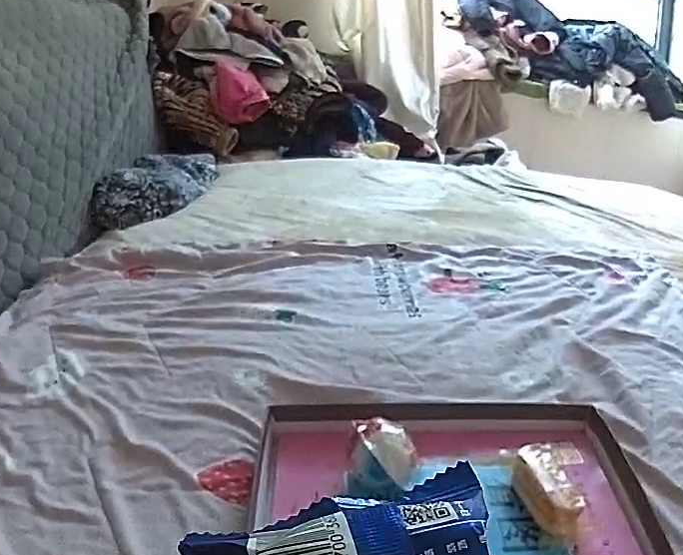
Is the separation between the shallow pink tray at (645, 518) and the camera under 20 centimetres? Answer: no
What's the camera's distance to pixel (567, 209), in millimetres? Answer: Roughly 1354 millimetres.
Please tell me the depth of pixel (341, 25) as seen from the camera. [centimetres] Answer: Maybe 250.6 centimetres.
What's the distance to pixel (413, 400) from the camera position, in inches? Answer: Maybe 21.6 inches.
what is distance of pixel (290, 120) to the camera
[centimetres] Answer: Depth: 192.0 centimetres.
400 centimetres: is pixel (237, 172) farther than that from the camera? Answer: no
